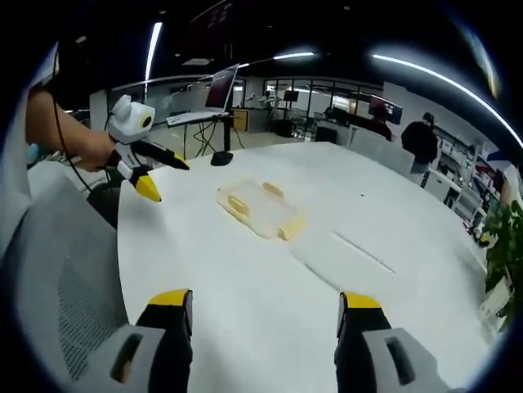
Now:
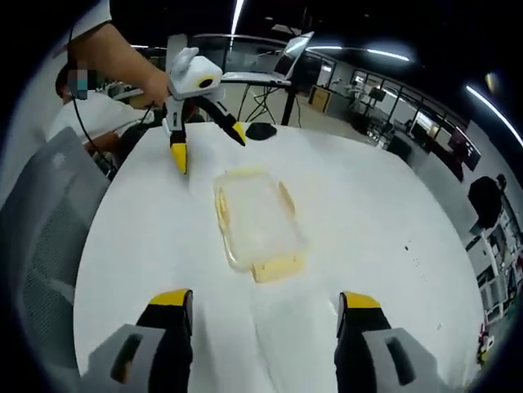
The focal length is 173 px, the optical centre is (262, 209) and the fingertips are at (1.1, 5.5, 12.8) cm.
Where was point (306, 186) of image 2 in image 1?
[279, 181]
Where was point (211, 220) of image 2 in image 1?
[229, 220]
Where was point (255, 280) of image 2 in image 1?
[284, 240]
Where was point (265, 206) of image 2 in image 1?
[262, 200]
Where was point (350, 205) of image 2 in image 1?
[314, 183]
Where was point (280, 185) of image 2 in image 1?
[265, 185]
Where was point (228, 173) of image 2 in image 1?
[222, 190]
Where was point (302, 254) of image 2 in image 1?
[303, 216]
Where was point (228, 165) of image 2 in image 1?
[218, 185]
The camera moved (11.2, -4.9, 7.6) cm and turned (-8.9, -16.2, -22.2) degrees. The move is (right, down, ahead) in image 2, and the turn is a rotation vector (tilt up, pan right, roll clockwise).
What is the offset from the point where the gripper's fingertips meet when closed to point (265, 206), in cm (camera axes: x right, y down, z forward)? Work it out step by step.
In image 1: (262, 200)
Lens distortion: small
Without the rotation = (262, 200) rotated by (8.9, 16.2, 22.2) degrees = (321, 183)
Shift in x = 321 - 265 = 56 px
Pixels from centre = 321 - 262 = 59 px
Depth = (focal length * move right - pixels from centre * move ahead) / shift = (173 * 11.2 - 59 * 7.6) / 56 = (1937.6 - 448.4) / 56 = 1489.2 / 56 = 26.6 cm
Right of the camera = (x - centre x) * depth / focal length = (265 - 262) * 26.6 / 173 = 0.5 cm
Down from the camera = (y - centre y) * depth / focal length = (206 - 209) * 26.6 / 173 = -0.5 cm
From the fingertips = (right, down, depth) - fingertips = (0.5, -0.5, 26.6) - (1.1, 5.5, 12.8) = (-0.6, -6.0, 13.8) cm
If I closed now, would that point be between the fingertips? no
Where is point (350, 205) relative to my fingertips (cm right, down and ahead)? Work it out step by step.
In image 1: (314, 183)
Lens distortion: too large to triangulate
Estimated depth ~ 31.7 cm
Right of the camera ~ 17.9 cm
Down from the camera ~ -0.7 cm
From the fingertips = (right, down, depth) - fingertips = (17.9, -0.7, 31.7) - (1.1, 5.5, 12.8) = (16.8, -6.2, 18.9) cm
If I closed now, would that point be between the fingertips? no
